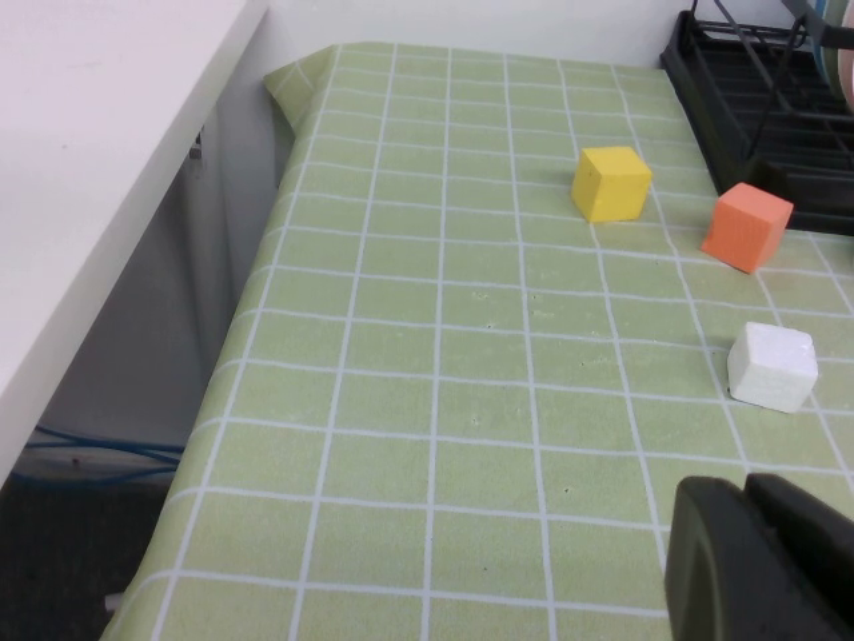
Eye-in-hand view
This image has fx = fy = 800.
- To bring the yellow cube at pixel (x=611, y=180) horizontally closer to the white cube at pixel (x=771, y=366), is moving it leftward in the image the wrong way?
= yes
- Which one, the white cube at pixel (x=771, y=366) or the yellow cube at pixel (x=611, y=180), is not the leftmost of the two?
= the white cube
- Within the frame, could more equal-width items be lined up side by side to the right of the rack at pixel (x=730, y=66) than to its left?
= no
